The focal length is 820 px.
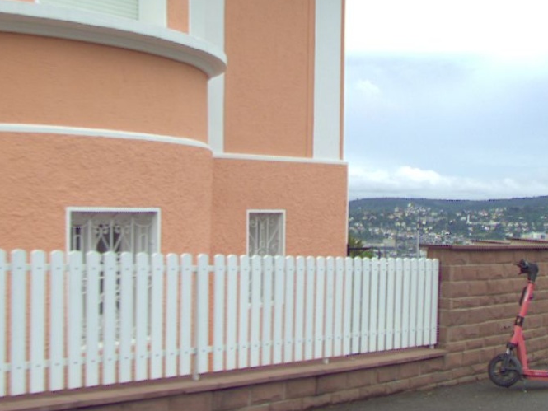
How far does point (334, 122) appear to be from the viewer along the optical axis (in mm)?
10107

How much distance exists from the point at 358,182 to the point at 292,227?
113 centimetres

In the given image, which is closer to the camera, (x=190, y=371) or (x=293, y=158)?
(x=190, y=371)

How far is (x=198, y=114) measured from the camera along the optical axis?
714 centimetres

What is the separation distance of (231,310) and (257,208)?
11.0 feet

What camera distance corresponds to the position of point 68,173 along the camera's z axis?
5.85 meters

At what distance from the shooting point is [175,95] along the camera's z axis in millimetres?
6769

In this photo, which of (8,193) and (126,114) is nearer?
(8,193)

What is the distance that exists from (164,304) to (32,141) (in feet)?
4.87

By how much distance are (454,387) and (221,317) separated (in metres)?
3.23

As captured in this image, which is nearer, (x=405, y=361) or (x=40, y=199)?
(x=40, y=199)

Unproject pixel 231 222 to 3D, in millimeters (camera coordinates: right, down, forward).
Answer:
(-457, 176, 8644)

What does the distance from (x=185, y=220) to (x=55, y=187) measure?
1395 mm

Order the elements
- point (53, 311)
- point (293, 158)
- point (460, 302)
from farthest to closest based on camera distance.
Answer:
point (293, 158) → point (460, 302) → point (53, 311)

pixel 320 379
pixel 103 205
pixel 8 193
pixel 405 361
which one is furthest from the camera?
pixel 405 361

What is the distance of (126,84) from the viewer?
627 centimetres

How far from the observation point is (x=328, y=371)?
6654 millimetres

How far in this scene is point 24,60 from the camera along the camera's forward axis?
5.66 m

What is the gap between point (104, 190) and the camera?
6.05m

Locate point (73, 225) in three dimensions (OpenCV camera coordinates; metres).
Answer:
(-1.45, 0.14, 5.80)

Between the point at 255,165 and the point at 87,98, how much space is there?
3.18 m

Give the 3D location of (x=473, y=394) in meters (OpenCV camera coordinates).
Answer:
(1.81, 1.69, 7.79)

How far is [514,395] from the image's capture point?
7.89 metres
